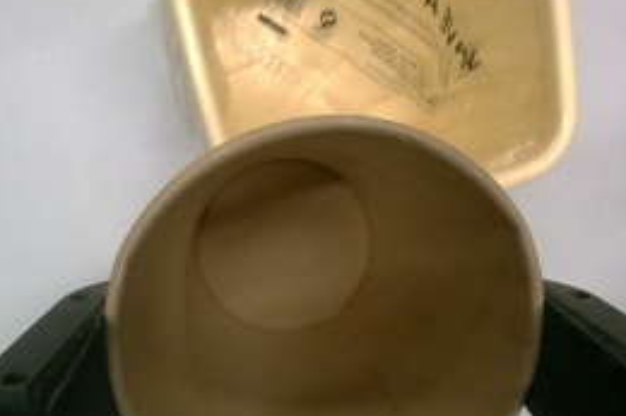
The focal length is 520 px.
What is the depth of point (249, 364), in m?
0.139
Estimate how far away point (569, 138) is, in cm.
22.2
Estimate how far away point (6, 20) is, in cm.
31.3
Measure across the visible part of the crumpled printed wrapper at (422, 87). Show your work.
Actual size ≈ 16.0 cm
Edges: (189, 87), (574, 87)
Apparent size = 574 − 189 = 385 px
